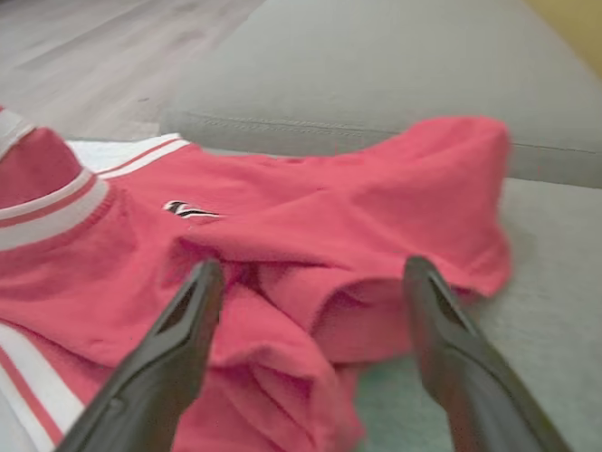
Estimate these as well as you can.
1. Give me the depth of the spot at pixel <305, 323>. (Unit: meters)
The depth is 0.157 meters.
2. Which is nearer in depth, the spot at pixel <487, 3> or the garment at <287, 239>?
The garment at <287, 239>.
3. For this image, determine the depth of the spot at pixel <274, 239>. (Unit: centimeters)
It's 16.9 centimeters away.
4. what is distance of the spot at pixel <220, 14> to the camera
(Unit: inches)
Close to 85.4 inches.
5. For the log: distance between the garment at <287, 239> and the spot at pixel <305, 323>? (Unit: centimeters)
I get 3.3 centimeters.
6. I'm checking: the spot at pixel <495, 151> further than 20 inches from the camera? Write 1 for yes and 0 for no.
0
